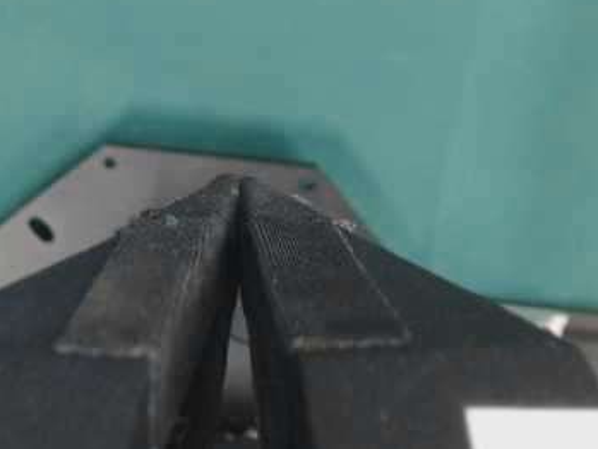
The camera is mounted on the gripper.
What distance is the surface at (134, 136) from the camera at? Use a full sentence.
The scene depth at the surface at (134, 136) is 443 mm.
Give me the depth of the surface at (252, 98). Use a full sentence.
Seen from the camera, the surface at (252, 98) lies at a depth of 441 mm.
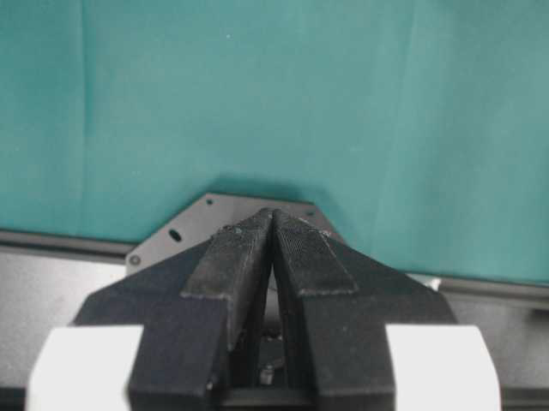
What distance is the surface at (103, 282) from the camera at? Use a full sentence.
The scene depth at the surface at (103, 282) is 480 mm.
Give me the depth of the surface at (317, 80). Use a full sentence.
Seen from the camera, the surface at (317, 80) lies at a depth of 425 mm.
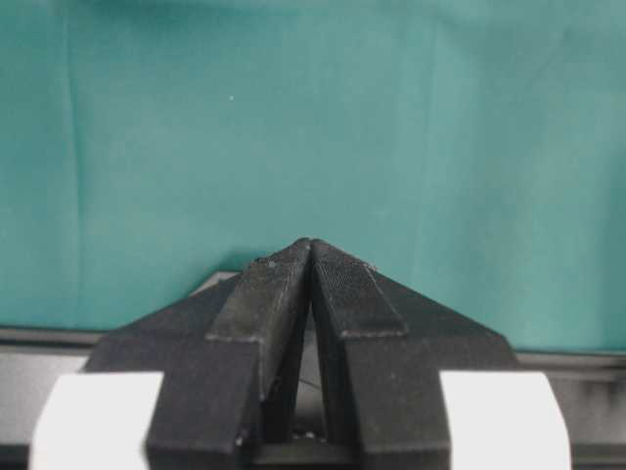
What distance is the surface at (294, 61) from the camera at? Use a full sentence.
The scene depth at the surface at (294, 61) is 423 mm.
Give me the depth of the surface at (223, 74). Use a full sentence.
Seen from the camera, the surface at (223, 74) lies at a depth of 424 mm.
